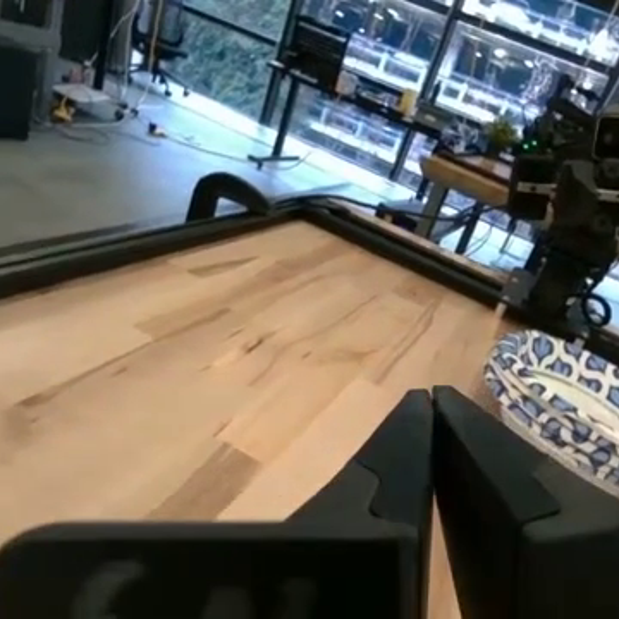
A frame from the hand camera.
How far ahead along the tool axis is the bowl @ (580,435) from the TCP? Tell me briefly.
Around 23.1 cm forward.
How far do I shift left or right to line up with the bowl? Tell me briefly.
Estimate: 12.7 cm right.
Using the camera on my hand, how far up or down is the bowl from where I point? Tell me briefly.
15.0 cm down in the wrist view.
